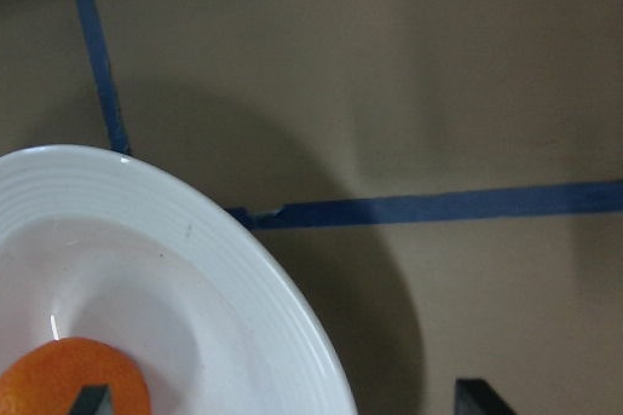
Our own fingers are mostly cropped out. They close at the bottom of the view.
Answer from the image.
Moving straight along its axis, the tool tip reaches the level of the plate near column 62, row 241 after 3.5 in.
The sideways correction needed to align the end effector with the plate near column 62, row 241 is 3.5 in to the left.
